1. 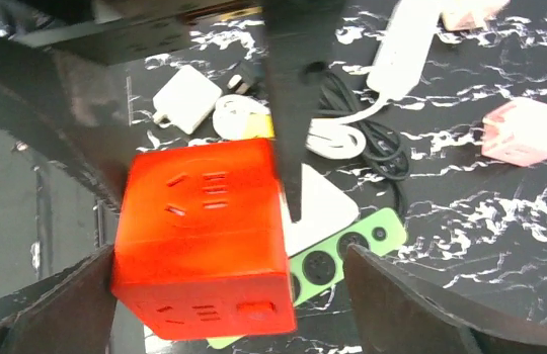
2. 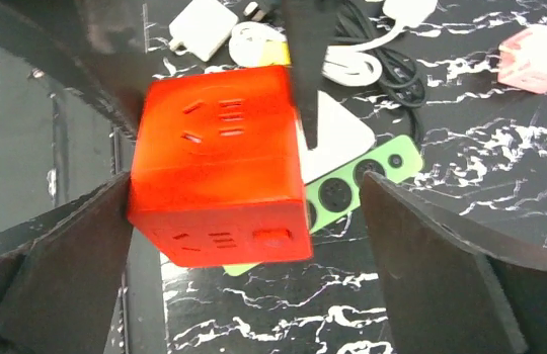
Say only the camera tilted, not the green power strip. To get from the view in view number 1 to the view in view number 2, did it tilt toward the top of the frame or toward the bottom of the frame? Toward the bottom of the frame
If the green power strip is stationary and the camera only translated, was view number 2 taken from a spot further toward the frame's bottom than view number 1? Yes
